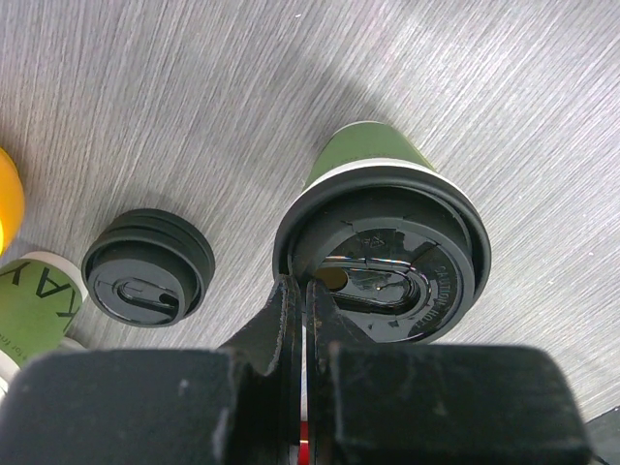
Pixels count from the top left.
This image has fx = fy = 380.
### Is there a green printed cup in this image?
yes

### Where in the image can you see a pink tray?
I don't see the pink tray anywhere in the frame.

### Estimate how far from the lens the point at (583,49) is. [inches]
8 in

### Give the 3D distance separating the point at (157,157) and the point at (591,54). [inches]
11 in

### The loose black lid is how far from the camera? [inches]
10 in

